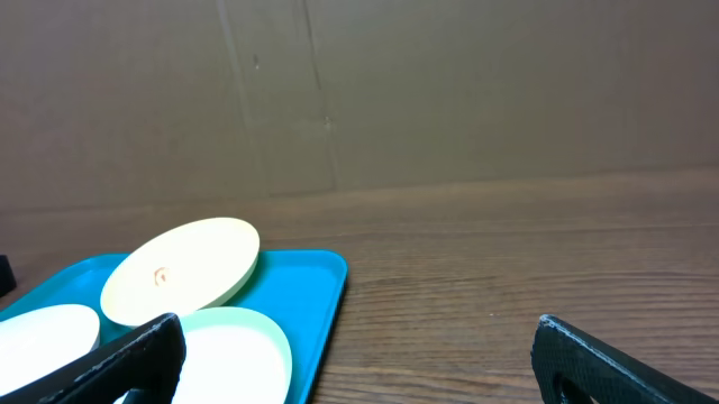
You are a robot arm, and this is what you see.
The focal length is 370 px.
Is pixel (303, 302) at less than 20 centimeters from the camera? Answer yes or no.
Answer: No
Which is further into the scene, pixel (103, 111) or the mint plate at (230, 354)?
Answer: Comparing the mint plate at (230, 354) and pixel (103, 111), the more distant object is pixel (103, 111).
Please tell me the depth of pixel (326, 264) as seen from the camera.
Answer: The distance between the lens and pixel (326, 264) is 43.7 centimeters.
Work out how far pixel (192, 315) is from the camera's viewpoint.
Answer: Seen from the camera, pixel (192, 315) lies at a depth of 35.9 centimeters.
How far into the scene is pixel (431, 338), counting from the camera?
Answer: From the lens, pixel (431, 338) is about 32.3 centimeters away.
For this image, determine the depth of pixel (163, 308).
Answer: The distance from the camera to pixel (163, 308) is 40.3 centimeters.
